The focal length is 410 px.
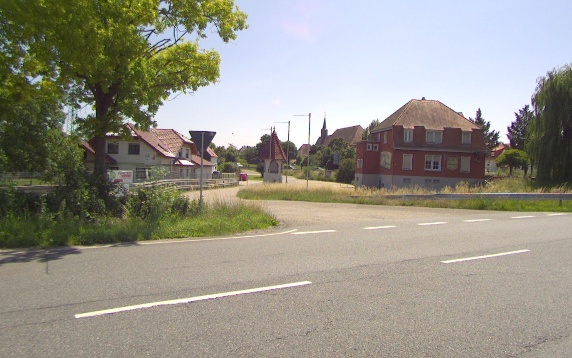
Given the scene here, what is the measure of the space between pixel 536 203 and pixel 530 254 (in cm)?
1449

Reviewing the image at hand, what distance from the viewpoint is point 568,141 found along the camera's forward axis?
153ft

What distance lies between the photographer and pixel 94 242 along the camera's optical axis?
7873mm

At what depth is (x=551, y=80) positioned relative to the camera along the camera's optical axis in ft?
162

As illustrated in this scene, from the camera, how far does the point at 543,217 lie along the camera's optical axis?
15.1 meters

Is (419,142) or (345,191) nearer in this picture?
(345,191)

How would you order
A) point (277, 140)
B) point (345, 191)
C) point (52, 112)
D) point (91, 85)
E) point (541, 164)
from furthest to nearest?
point (541, 164)
point (277, 140)
point (52, 112)
point (345, 191)
point (91, 85)

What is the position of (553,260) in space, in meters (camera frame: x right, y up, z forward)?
(4.75, -1.39, 7.75)

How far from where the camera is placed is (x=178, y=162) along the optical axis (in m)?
53.6

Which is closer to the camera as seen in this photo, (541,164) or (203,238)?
(203,238)

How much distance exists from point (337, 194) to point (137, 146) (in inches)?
1243

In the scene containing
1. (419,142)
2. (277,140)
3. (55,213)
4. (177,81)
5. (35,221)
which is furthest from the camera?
(419,142)

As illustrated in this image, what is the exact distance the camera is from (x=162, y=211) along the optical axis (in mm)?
10934

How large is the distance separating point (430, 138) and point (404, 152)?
161 inches

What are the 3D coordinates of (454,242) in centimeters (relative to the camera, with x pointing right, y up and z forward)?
(372, -135, 944)

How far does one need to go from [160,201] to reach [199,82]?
740 centimetres

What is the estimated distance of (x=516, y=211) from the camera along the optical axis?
17.2m

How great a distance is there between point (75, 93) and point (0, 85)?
2.73 metres

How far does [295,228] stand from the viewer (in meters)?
10.8

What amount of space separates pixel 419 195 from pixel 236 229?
15240 mm

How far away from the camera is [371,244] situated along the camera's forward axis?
872 cm

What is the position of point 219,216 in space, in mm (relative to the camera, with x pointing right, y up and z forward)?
(-1864, -984, 11264)

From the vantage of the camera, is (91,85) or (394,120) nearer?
(91,85)
